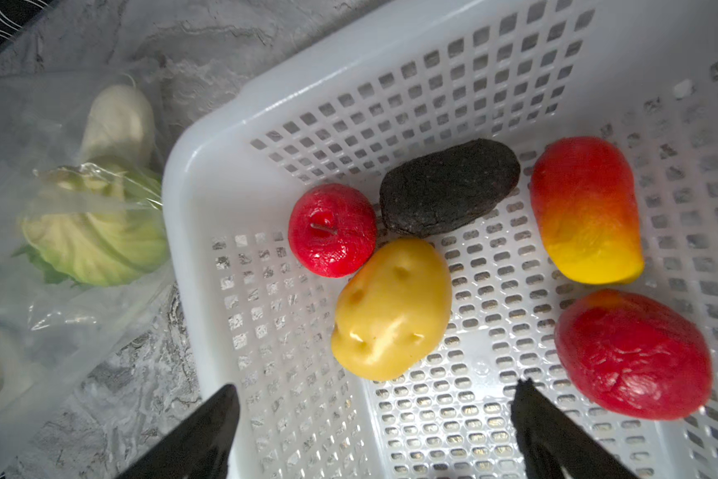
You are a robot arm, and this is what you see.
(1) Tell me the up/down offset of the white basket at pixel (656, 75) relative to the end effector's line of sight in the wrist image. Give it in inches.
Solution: up 3.7 inches
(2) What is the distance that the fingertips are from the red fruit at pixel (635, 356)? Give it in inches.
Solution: 4.8 inches
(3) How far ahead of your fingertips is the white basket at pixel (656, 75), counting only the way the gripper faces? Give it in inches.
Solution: 3.1 inches
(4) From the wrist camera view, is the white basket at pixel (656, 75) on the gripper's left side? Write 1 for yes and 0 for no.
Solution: 0
